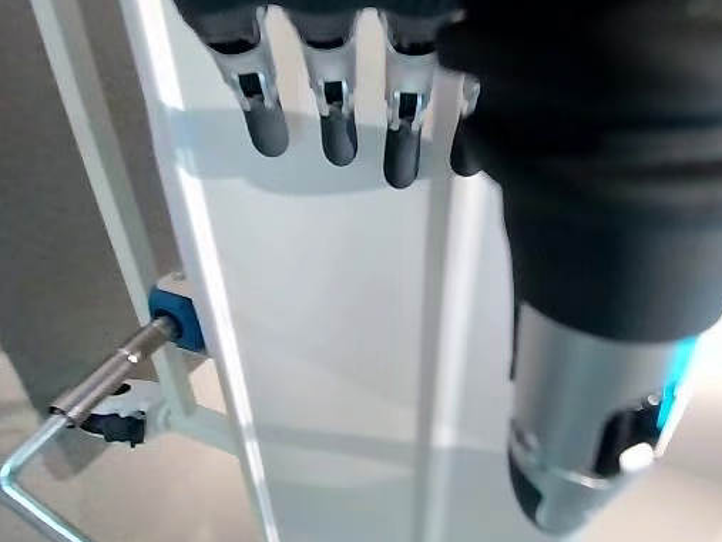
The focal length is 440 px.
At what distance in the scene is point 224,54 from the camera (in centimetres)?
12.9

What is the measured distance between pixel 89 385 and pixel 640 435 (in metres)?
0.368

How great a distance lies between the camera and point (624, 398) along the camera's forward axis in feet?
0.201

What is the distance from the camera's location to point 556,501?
75 millimetres

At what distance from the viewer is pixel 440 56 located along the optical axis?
0.209 ft

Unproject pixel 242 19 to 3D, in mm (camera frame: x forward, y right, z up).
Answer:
(107, -26, 56)

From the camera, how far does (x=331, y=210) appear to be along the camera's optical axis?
7.77 inches

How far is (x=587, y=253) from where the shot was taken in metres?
0.055

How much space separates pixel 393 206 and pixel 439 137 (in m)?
0.032

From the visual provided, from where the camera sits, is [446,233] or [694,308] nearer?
[694,308]

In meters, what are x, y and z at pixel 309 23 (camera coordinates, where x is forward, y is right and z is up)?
(0.124, -0.013, 0.064)

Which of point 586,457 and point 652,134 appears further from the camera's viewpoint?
point 586,457

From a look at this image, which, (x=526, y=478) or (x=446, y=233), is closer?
(x=526, y=478)

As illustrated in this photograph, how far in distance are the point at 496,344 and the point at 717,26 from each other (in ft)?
0.497

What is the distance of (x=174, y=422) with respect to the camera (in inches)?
26.37

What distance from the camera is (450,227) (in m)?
0.174

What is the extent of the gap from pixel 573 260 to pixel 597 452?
0.033m
